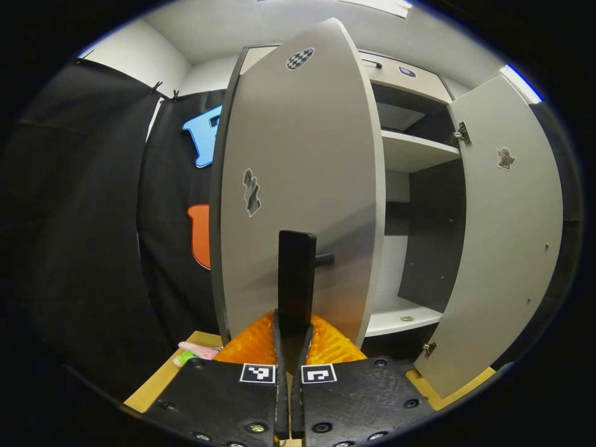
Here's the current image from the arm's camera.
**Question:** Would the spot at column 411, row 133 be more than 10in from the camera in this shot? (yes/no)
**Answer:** yes

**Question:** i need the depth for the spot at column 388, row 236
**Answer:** 21.3in

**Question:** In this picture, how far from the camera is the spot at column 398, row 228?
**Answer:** 21.2in

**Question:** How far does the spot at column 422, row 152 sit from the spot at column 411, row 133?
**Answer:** 8.4in

